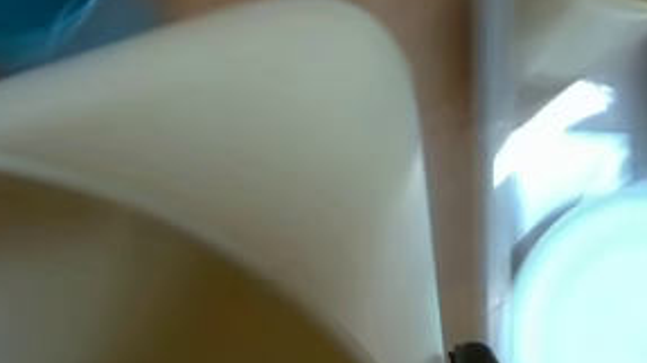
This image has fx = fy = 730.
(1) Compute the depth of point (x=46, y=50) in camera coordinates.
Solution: The depth is 12.5 inches.
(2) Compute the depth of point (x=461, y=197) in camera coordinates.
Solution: The depth is 18.3 inches.
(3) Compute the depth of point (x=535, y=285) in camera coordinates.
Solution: The depth is 17.1 inches.
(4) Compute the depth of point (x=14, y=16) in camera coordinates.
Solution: The depth is 15.8 inches.
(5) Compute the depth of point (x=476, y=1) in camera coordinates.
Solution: The depth is 18.9 inches.
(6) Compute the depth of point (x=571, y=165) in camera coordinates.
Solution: The depth is 18.2 inches.
